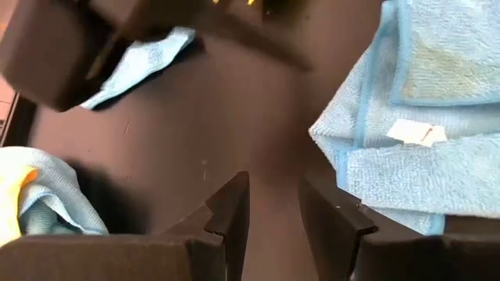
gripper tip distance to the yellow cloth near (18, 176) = 240 mm
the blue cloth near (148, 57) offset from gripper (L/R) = 132 mm to the left
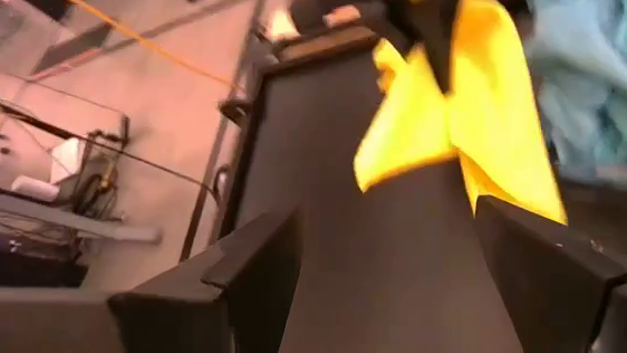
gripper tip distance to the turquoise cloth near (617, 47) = 294 mm
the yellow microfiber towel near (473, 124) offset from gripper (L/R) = 76 mm to the right
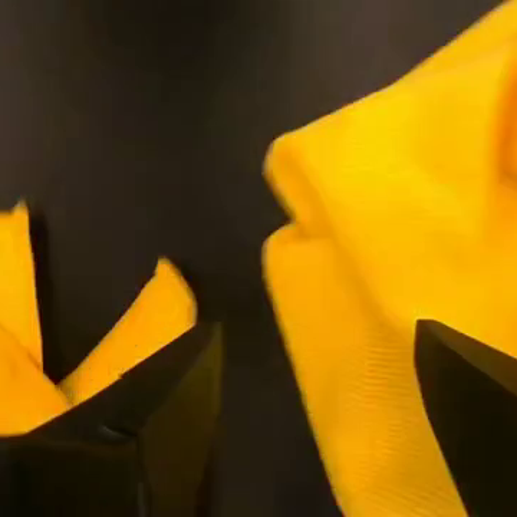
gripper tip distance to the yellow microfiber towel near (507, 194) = 71 mm
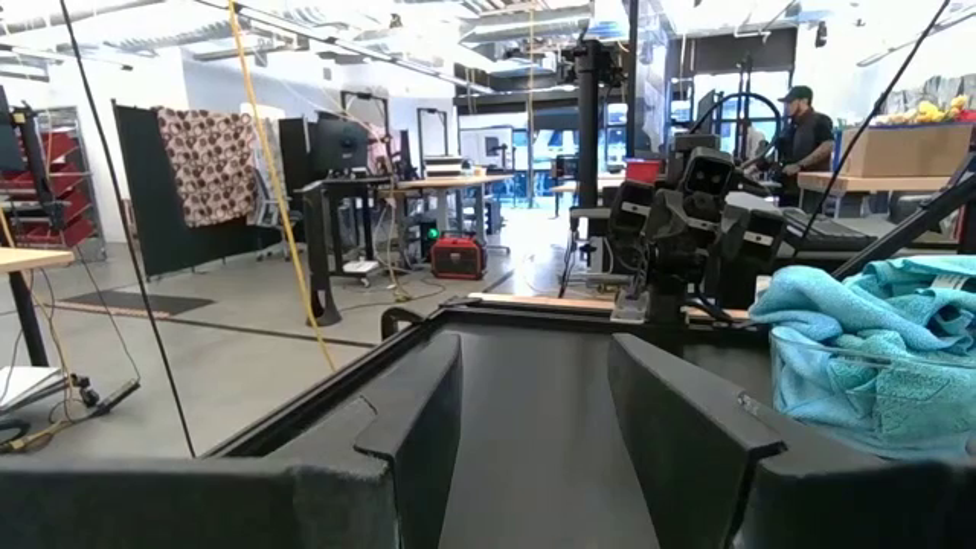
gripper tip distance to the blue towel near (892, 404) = 432 mm
